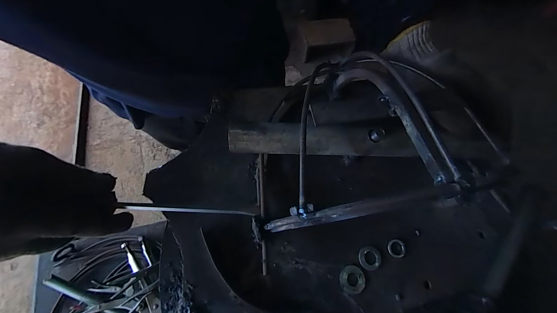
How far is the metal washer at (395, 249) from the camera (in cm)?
26.5
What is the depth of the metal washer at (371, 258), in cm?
25.8
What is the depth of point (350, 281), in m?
0.25
